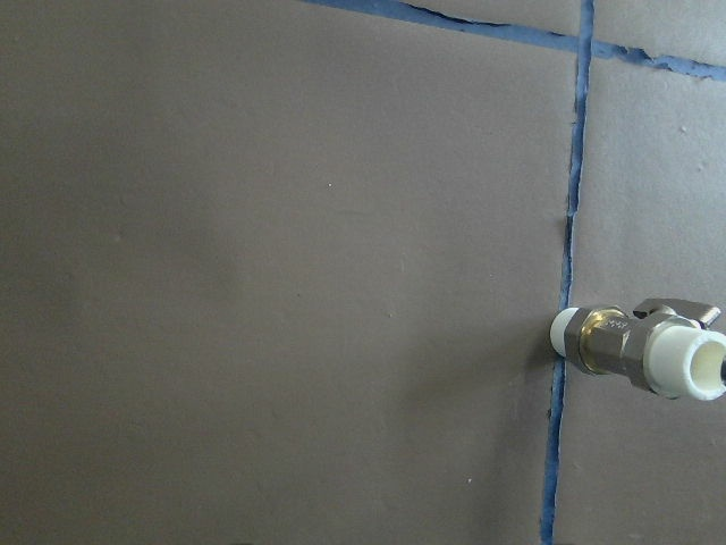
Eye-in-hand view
Any valve in view? Write 1 for yes and 0 for no.

1

